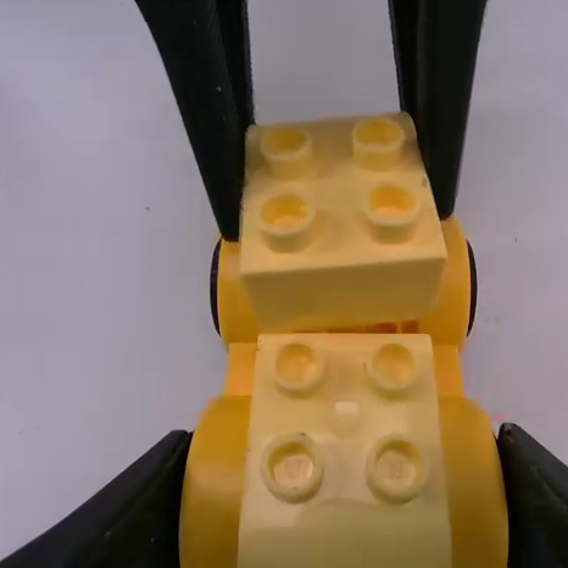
Prompt: If I'm the end effector, what's the offset to the yellow block seen at column 343, row 277 from my fingertips?
Response: right: 0.0 cm / up: 3.9 cm / forward: 0.1 cm

Prompt: Let me know the depth of the yellow car seen at column 347, row 532.
Response: 6.8 cm

